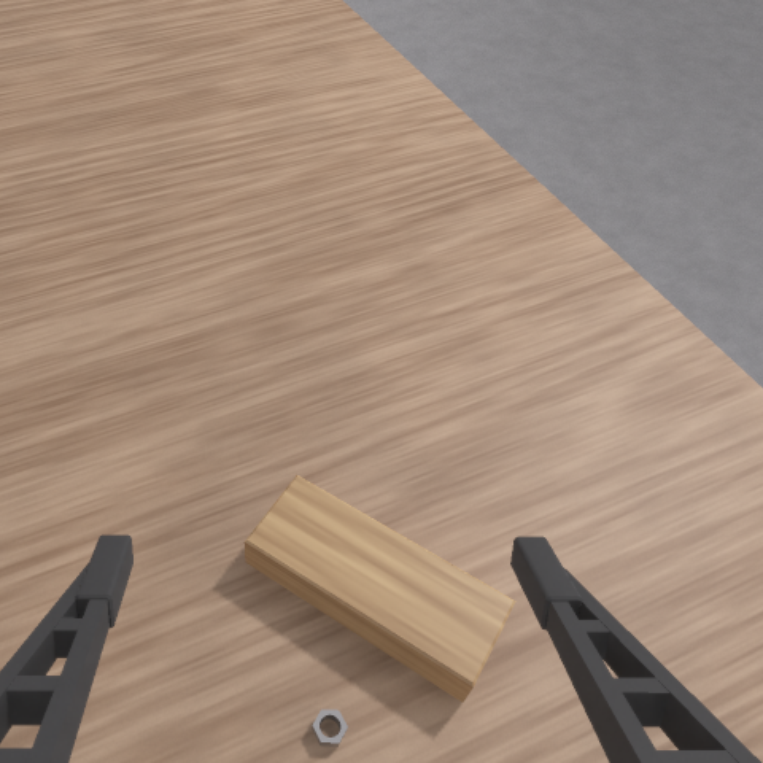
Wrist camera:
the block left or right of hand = right
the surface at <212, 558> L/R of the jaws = left
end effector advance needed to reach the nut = 4.1 cm
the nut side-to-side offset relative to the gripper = 0.9 cm to the right
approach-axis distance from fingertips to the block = 6.8 cm
